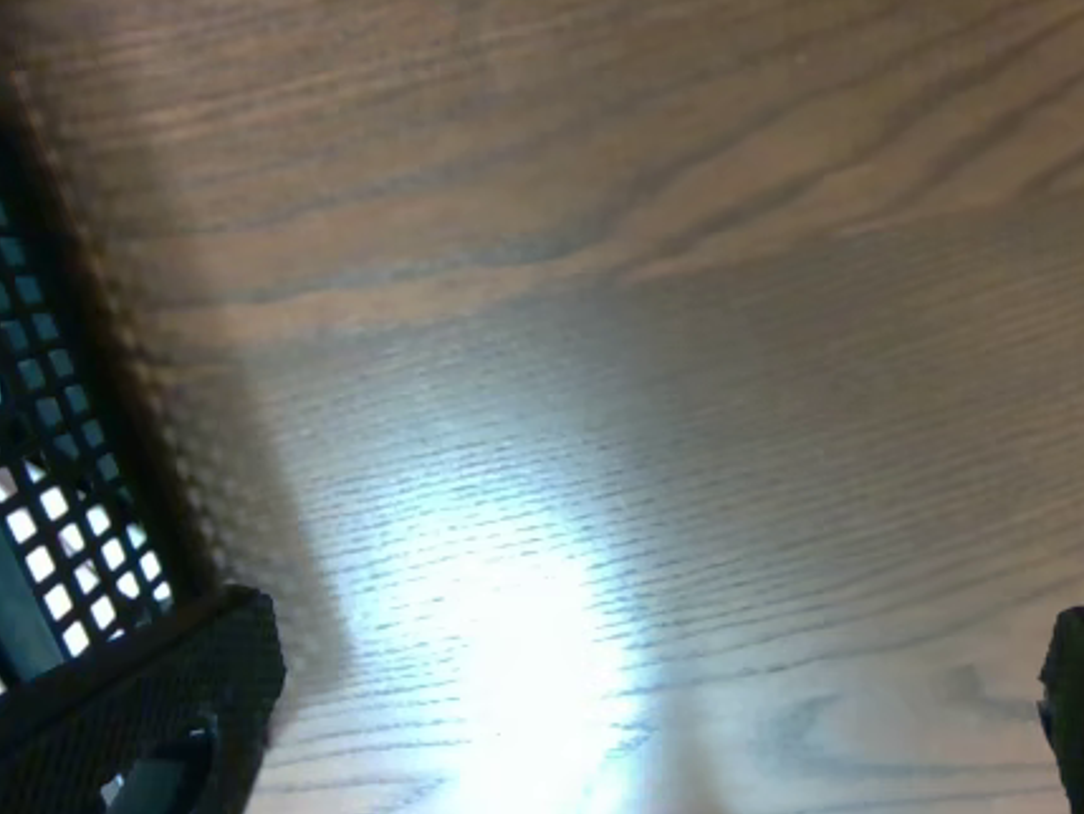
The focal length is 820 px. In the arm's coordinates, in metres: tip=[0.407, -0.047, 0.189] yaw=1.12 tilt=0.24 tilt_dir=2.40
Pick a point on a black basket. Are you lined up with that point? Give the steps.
Black basket: pixel (59, 542)
Spot straight below the gripper: (616, 349)
Error right in the image ≈ -0.167 m
Error up in the image ≈ -0.049 m
Image right, in the arm's axes = (cos(yaw), sin(yaw)) = (cos(1.12), sin(1.12)) = (0.436, 0.900)
Image up, in the arm's axes = (-sin(yaw), cos(yaw)) = (-0.900, 0.436)
Move = error right × image right + error up × image up = -0.167 × (0.436, 0.900) + (-0.049) × (-0.900, 0.436) = (-0.029, -0.172) m
Target = tip + move = (0.407, -0.047) + (-0.029, -0.172) = (0.378, -0.219) m
Length of the move = √((-0.029)² + (-0.172)²) = 0.174 m
Lined up (within 0.02 m)? 0.174 ≥ 0.02, so no
